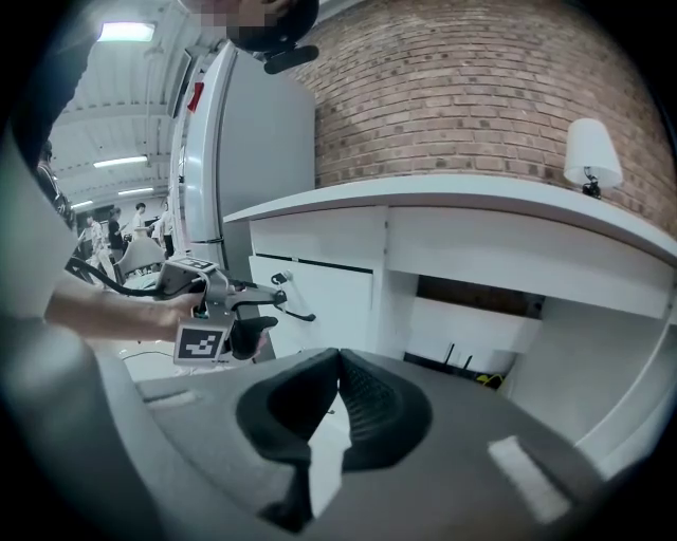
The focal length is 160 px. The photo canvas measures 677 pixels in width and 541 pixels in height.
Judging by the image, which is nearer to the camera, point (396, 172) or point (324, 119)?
point (396, 172)

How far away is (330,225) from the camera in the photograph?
0.219 metres

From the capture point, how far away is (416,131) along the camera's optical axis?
1.715 feet

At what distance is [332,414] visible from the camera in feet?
1.237

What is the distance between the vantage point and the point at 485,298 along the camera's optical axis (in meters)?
0.515

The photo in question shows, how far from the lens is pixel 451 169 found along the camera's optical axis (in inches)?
19.66

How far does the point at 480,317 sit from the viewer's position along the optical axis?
510 millimetres

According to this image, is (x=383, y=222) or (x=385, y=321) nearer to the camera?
(x=383, y=222)

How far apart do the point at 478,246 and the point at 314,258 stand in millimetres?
217

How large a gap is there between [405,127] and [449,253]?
0.729 metres

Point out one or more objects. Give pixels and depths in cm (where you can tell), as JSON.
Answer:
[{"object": "brick wall", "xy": [454, 85]}, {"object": "white counter", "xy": [465, 192], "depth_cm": 8.1}]

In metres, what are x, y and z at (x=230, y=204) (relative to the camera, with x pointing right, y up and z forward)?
(-0.370, 0.214, 0.461)

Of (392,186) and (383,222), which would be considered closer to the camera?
(392,186)

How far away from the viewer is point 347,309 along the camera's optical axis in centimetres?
23.0

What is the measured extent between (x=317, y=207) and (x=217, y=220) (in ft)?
1.467

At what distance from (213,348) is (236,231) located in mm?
466

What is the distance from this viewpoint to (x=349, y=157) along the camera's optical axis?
722 millimetres

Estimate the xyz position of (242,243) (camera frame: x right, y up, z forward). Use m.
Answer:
(-0.349, 0.087, 0.524)
